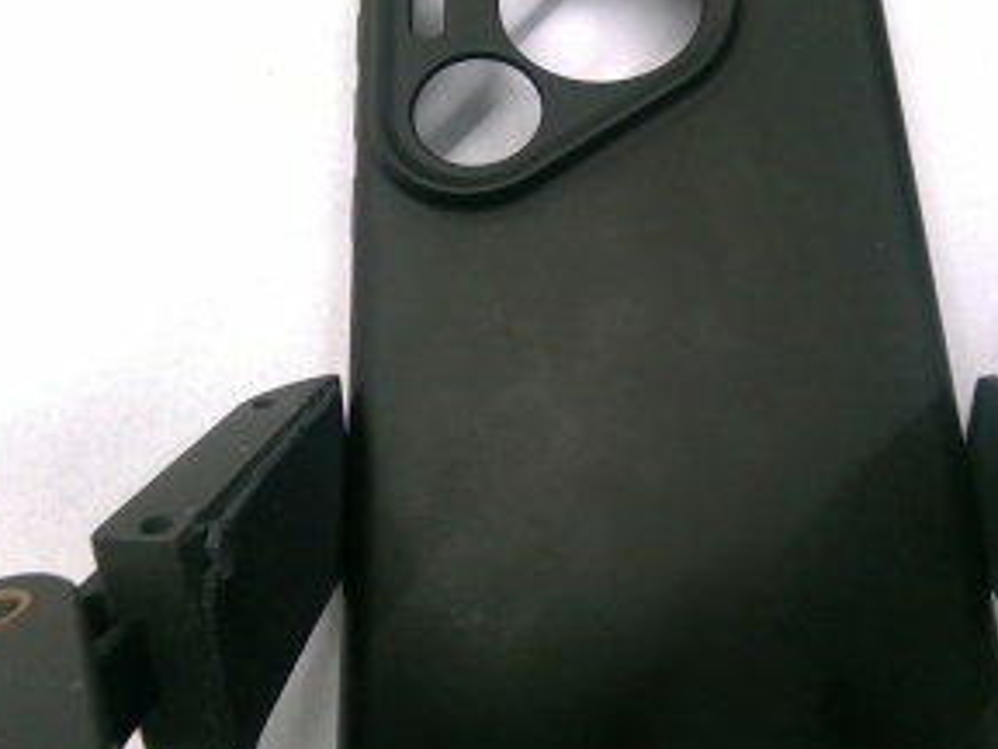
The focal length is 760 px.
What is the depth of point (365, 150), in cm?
9.6
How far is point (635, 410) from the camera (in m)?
0.086
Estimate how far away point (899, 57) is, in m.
0.118
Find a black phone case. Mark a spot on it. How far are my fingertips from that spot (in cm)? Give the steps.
Where the fingertips would meet: at (642, 422), depth ≈ 11.2 cm
Black phone case: at (670, 618), depth ≈ 8.2 cm
Ahead = object depth - fingertip depth = 8.2 - 11.2 = -3.0 cm
Right of the fingertips ≈ 0.0 cm
Down from the fingertips ≈ 2.1 cm
Distance = sqrt(ahead^2 + right^2 + down^2) = sqrt((-3.0)^2 + 0.0^2 + 2.1^2) = 3.7 cm
